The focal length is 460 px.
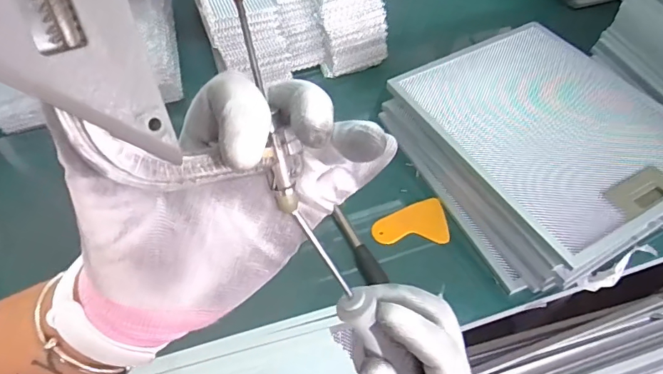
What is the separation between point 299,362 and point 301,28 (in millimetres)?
564

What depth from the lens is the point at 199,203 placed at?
20.7 cm

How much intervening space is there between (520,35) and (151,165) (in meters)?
0.664

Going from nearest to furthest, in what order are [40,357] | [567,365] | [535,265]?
1. [40,357]
2. [535,265]
3. [567,365]

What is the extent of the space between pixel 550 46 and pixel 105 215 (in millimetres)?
699

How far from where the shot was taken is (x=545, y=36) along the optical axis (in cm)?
70.5

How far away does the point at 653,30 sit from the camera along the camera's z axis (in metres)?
0.665

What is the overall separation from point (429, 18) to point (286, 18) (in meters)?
0.308

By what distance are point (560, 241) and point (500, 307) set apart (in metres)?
0.132

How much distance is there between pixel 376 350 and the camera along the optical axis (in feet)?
0.862

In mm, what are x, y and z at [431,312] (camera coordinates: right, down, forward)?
(59, 73, 271)

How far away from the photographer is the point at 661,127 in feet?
1.967

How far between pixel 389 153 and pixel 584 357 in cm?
59.5

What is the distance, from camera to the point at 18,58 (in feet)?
0.453

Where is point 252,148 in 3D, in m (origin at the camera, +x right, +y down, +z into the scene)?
(-0.032, -0.016, 0.185)

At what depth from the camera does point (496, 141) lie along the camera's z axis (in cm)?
61.8

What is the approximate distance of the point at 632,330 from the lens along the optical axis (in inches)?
26.29

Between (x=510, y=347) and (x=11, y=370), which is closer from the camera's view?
(x=11, y=370)

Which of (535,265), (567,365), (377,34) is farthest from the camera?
(377,34)

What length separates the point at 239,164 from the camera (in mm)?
183

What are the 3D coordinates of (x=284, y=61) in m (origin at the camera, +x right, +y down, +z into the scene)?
(-0.077, -0.203, 0.753)

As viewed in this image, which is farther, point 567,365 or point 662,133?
point 567,365

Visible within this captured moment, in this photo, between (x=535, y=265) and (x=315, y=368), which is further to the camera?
(x=535, y=265)
